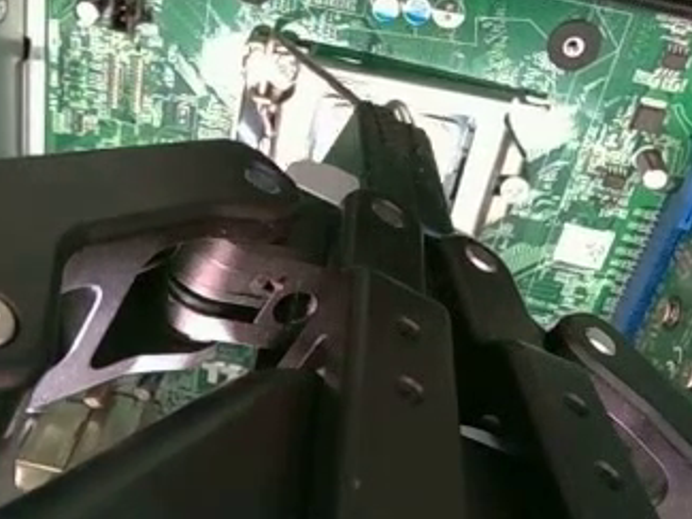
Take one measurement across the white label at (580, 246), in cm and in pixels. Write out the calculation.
Physical size ≈ 1.4 cm
Endpoints: (558, 241), (608, 252)
Size in pixels = √((608 − 558)² + (252 − 241)²) = 51 px
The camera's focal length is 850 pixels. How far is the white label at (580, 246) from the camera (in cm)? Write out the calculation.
Depth = focal length × physical size ÷ size in pixels = 850 × 1.4 ÷ 51 = 23.3 cm
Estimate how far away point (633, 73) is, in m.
0.197
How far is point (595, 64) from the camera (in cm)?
19.7
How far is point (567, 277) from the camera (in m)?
0.227
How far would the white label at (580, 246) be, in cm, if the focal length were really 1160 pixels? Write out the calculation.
Depth = focal length × physical size ÷ size in pixels = 1160 × 1.4 ÷ 51 = 31.8 cm
